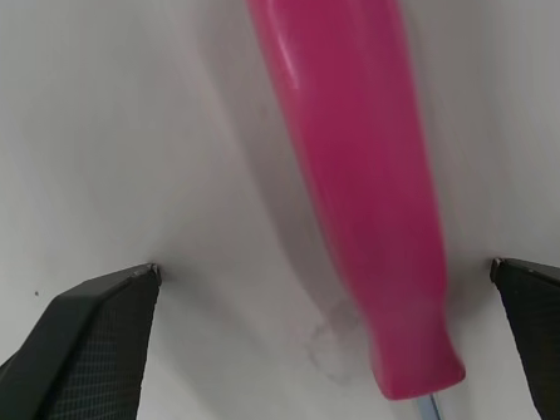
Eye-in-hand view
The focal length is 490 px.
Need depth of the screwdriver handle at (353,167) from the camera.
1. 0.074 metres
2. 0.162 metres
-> 1. 0.074 metres
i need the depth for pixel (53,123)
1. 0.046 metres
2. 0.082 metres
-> 2. 0.082 metres
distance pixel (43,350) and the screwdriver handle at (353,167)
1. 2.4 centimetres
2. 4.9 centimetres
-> 2. 4.9 centimetres
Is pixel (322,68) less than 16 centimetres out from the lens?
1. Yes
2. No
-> 1. Yes
